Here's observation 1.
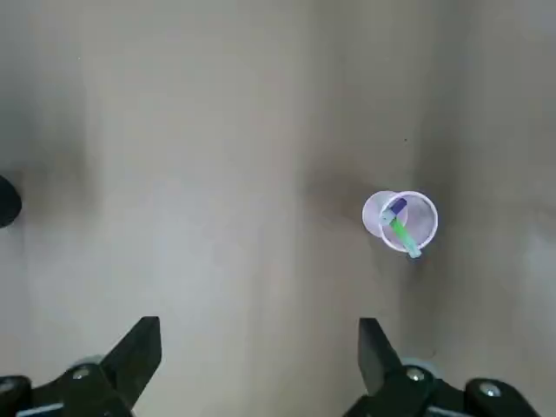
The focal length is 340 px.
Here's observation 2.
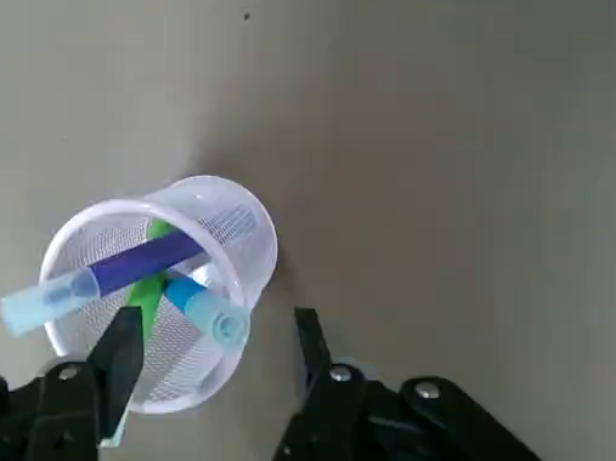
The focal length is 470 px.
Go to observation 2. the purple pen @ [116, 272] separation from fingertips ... 3 inches
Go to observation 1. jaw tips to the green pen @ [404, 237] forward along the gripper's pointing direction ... 14 inches
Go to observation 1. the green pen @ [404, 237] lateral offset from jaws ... right 7 inches
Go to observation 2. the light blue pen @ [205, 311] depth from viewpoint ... 7 inches
